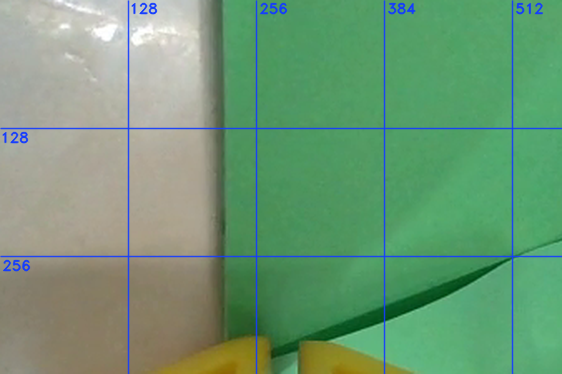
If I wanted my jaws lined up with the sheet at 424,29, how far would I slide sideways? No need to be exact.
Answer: 2 cm right
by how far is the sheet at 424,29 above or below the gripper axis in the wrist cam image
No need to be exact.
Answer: 4 cm up
